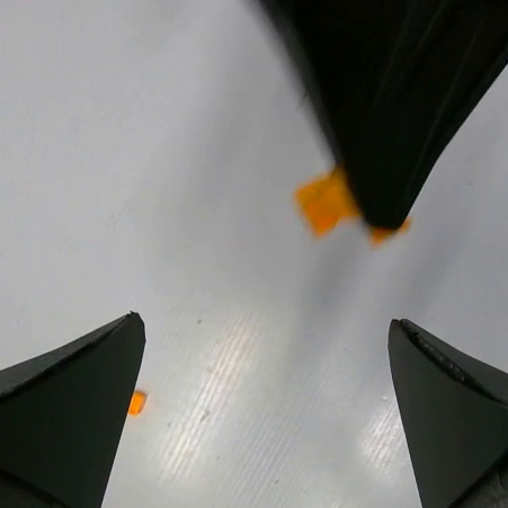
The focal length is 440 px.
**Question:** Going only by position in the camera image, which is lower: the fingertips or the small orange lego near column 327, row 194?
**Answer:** The fingertips.

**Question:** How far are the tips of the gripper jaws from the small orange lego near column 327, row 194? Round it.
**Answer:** 5 cm.

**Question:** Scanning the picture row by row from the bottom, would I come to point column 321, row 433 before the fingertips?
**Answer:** Yes.

